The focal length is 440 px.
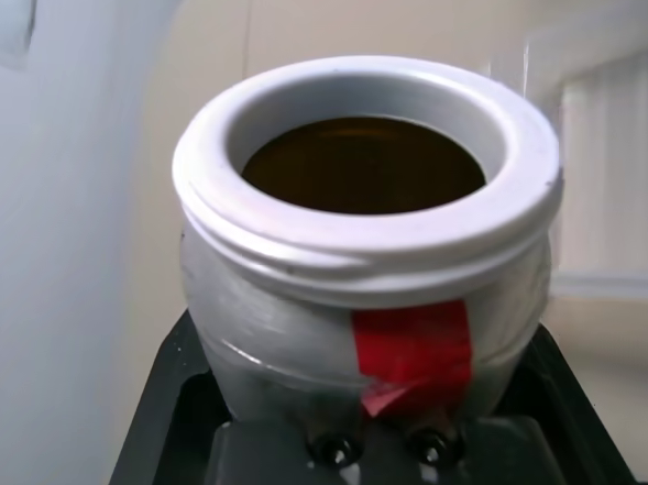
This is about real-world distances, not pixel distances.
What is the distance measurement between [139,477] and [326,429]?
0.03 m

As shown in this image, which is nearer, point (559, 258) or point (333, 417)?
point (333, 417)

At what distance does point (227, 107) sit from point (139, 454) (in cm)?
5.7

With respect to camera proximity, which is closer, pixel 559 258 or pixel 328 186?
pixel 328 186

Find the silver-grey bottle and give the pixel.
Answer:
[362, 260]

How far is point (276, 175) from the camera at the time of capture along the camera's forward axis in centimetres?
8.0

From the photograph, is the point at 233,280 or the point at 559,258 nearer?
the point at 233,280

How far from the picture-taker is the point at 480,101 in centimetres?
6.9

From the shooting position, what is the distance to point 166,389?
7.4cm

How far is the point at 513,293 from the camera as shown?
2.47 inches

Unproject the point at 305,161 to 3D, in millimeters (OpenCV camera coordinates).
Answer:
(-3, -15, 81)

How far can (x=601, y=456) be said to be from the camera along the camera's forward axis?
0.07 meters

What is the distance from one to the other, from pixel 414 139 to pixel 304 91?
0.02m

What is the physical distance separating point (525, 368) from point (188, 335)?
0.208 feet

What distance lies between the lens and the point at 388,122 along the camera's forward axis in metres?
0.08

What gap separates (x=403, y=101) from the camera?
0.07m

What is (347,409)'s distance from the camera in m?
0.06

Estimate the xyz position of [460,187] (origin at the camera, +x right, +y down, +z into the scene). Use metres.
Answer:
(0.024, -0.010, 0.078)
